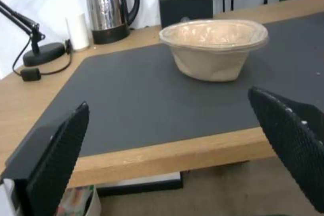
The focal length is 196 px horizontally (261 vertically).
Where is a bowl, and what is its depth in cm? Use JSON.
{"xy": [213, 47], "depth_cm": 28.7}
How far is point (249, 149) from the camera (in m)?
0.219
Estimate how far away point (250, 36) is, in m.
0.333
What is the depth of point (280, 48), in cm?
39.4
